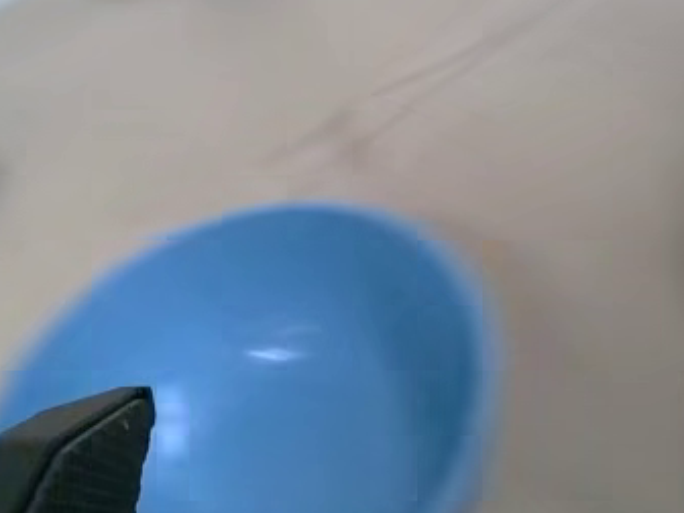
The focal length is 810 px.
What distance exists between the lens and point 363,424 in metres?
0.234

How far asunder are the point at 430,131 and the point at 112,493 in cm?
28.0

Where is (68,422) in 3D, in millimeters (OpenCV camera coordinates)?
(-29, 17, 83)

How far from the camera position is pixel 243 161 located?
0.380 m

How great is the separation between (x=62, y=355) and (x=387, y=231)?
10.4 centimetres

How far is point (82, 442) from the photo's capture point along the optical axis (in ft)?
0.255

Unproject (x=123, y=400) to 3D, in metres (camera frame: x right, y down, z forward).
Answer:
(-0.026, 0.017, 0.096)

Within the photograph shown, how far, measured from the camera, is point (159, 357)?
0.255 meters

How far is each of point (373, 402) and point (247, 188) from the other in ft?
0.504

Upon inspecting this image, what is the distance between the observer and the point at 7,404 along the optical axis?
228 mm

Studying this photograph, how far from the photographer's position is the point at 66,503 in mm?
72

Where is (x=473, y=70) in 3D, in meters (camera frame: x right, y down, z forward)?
(0.059, -0.083, 0.369)

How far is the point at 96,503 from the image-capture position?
80 mm

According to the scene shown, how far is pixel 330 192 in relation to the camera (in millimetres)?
340

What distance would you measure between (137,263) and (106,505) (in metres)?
0.180

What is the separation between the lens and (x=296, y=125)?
38.6cm
